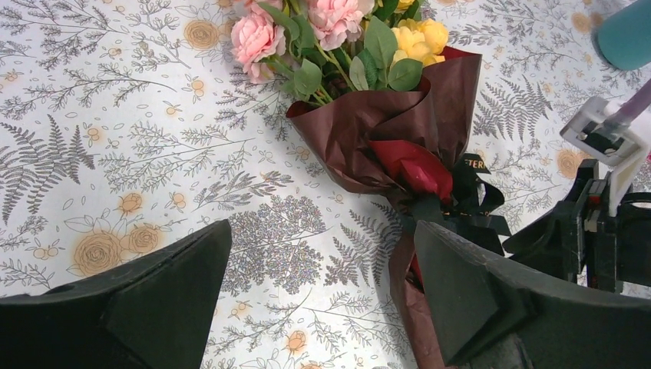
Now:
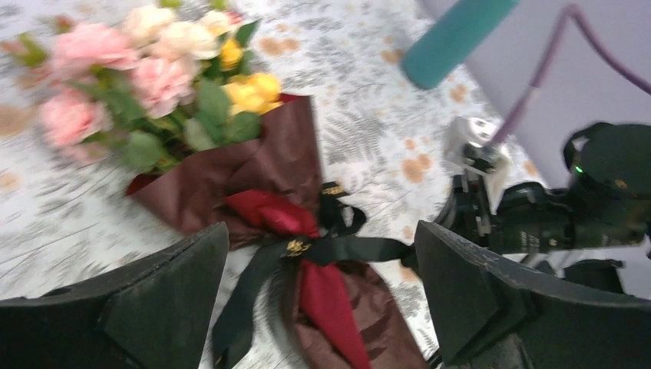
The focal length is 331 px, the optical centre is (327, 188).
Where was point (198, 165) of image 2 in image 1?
[356, 103]
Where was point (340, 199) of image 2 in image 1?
[478, 174]
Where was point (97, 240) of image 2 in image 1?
[251, 152]
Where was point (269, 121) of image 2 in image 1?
[431, 75]
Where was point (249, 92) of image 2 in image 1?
[418, 40]
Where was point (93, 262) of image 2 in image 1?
[244, 171]
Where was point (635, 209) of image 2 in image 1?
moved
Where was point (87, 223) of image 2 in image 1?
[247, 135]
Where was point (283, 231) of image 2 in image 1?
[419, 189]
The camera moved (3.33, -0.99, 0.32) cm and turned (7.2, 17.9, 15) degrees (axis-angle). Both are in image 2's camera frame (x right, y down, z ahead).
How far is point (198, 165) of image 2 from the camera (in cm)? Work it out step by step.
Match in image 1: (356, 103)
Lens distortion: small
Corrected for the turn = (356, 103) rotated by (-7.2, -17.9, -15) degrees = (235, 153)
Disparity in x = 235 - 198 = 37 px
Pixels from centre = 235 - 327 = -92 px
Depth = (focal length · move right - pixels from centre · move ahead) / disparity = (331 · 3.33 - (-92) · 0.32) / 37 = (1102.23 - (-29.44)) / 37 = 1131.67 / 37 = 30.6 cm
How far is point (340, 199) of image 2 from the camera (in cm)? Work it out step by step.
Match in image 1: (478, 174)
Lens distortion: small
Corrected for the turn = (478, 174) rotated by (-7.2, -17.9, -15) degrees = (363, 192)
Disparity in x = 363 - 340 = 23 px
Pixels from centre = 363 - 327 = 36 px
Depth = (focal length · move right - pixels from centre · move ahead) / disparity = (331 · 3.33 - 36 · 0.32) / 23 = (1102.23 - 11.52) / 23 = 1090.71 / 23 = 47.4 cm
